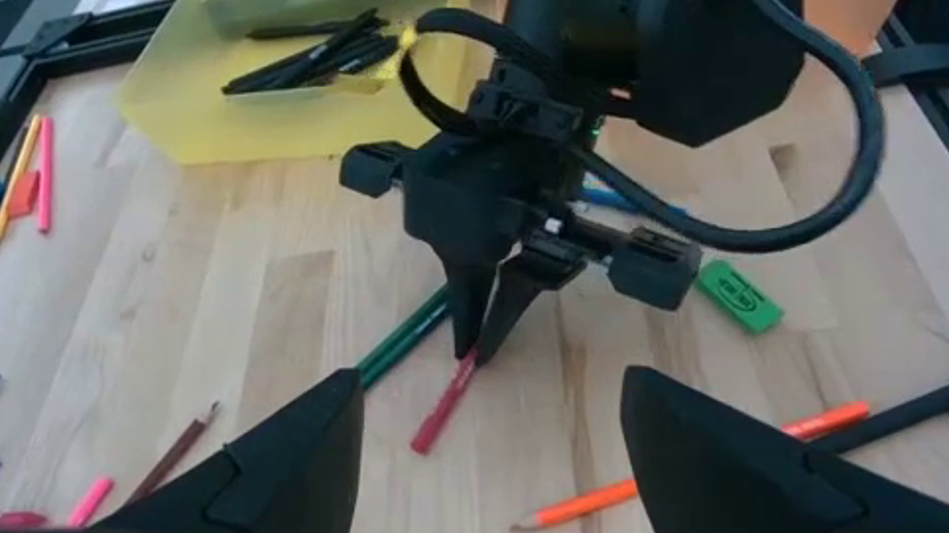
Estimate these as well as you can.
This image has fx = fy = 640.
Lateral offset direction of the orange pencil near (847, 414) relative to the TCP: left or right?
right
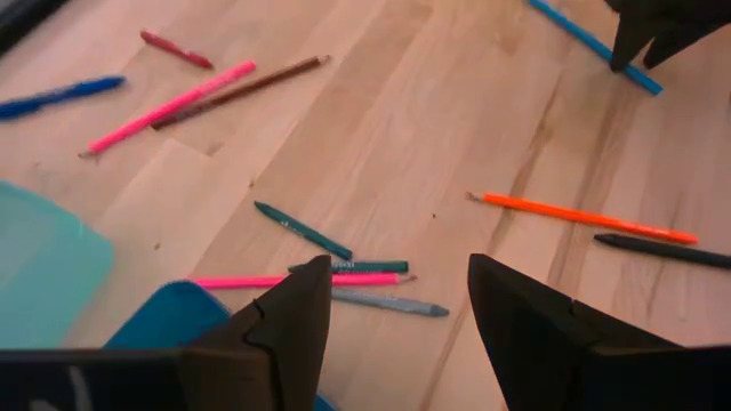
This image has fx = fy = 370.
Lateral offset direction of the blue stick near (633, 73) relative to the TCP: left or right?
right
